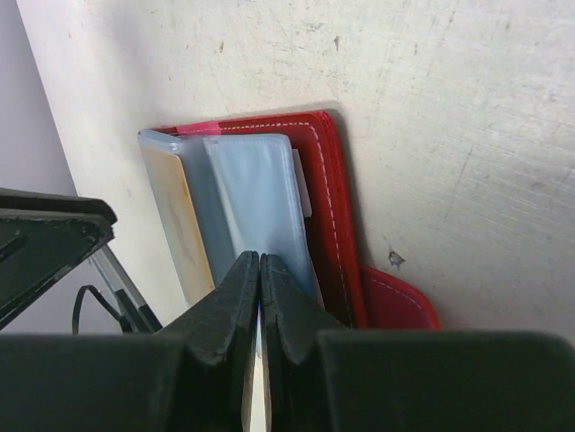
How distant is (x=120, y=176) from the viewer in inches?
12.82

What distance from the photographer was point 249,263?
0.129 m

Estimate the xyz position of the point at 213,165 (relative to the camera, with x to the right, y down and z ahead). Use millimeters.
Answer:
(-27, -18, 160)

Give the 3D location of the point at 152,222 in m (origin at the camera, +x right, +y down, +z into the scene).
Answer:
(-0.092, 0.004, 0.295)

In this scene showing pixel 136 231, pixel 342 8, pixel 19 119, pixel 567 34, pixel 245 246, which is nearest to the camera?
pixel 567 34

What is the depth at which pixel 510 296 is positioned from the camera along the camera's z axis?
0.085 metres

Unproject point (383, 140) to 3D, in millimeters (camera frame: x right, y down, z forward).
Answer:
(21, -17, 98)

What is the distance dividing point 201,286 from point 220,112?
3.70 inches

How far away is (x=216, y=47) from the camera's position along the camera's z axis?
143mm

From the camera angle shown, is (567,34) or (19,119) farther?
(19,119)

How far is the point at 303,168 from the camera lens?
0.389ft

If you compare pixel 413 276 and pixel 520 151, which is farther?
pixel 413 276

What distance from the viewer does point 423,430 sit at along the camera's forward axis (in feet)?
0.097

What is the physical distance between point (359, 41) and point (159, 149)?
0.391ft

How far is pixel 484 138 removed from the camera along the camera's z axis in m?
0.078

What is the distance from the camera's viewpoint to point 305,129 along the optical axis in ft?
0.366

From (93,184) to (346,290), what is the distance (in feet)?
1.293

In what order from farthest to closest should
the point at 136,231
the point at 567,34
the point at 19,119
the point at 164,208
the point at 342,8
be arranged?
the point at 19,119 → the point at 136,231 → the point at 164,208 → the point at 342,8 → the point at 567,34

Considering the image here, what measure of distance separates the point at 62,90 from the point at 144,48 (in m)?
0.264

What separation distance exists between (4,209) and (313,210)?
0.144 meters

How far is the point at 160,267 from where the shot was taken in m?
0.320

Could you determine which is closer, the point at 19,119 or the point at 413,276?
the point at 413,276
